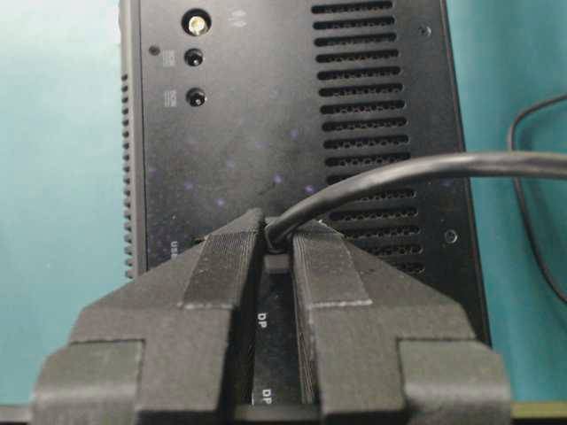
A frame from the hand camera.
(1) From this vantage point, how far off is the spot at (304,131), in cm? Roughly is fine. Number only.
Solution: 20
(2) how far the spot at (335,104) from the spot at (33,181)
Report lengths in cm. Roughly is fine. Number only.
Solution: 26
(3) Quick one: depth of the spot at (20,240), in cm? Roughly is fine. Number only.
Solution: 38
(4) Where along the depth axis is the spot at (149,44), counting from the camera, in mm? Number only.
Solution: 200
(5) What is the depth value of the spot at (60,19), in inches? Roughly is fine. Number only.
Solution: 16
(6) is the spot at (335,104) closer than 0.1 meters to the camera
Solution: no
